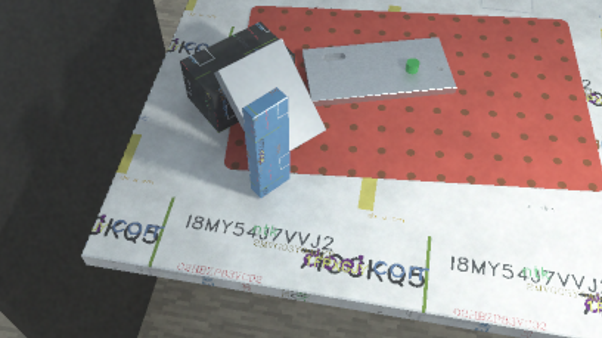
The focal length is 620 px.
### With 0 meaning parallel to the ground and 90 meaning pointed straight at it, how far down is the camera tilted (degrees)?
about 54 deg

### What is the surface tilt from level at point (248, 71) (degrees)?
about 41 deg

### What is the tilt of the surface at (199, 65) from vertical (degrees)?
about 90 deg

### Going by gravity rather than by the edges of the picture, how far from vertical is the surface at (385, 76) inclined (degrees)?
about 90 deg

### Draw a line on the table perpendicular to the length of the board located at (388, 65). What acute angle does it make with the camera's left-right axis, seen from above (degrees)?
about 83 deg

